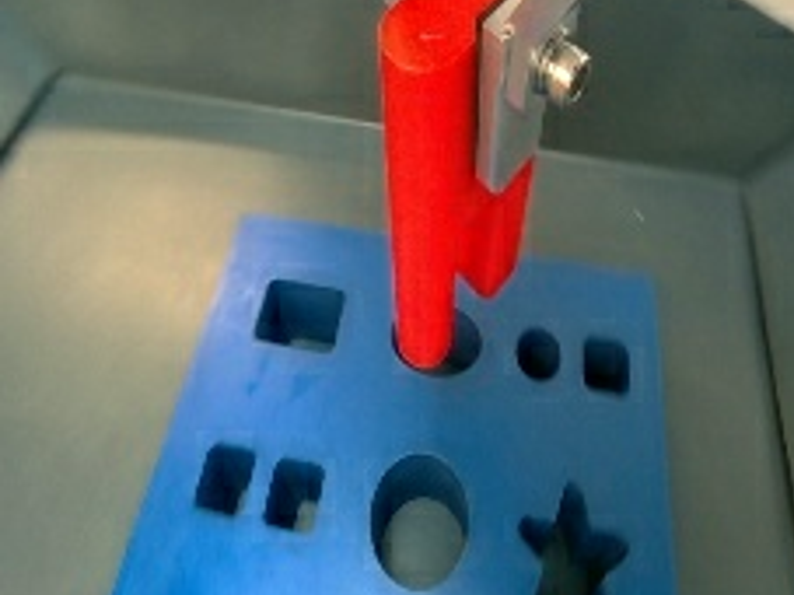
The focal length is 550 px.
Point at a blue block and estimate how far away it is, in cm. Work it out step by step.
Position in the image: (295, 400)
Opposite edges: (166, 449), (662, 449)
Apparent size = 662 - 166 = 496 px
Real size: about 22.8 cm
Distance from the camera = focal length * real size / apparent size = 550 * 22.8 / 496 = 25.3 cm
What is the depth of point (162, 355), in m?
0.33
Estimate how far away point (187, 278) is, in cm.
35.2
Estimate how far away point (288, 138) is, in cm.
40.8
